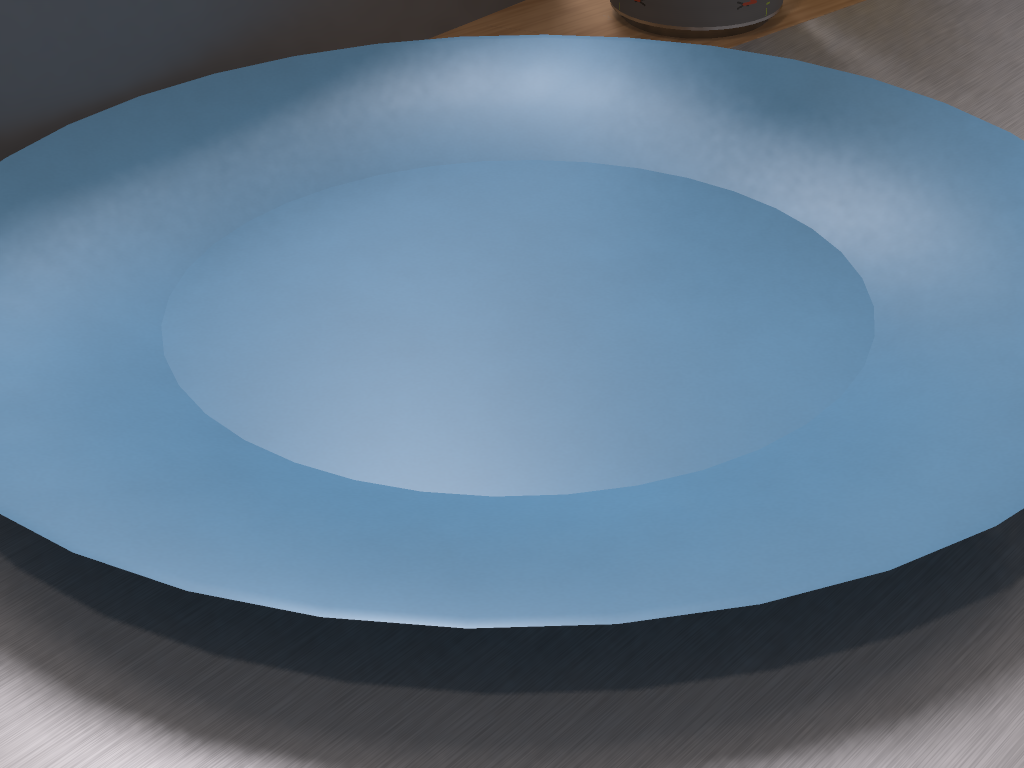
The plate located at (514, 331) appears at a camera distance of 0.41 metres.
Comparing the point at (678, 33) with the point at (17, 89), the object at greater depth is the point at (678, 33).
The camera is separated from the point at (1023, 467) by 0.34 metres.
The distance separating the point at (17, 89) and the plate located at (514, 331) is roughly 0.15 metres.
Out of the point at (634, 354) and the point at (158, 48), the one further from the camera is the point at (158, 48).
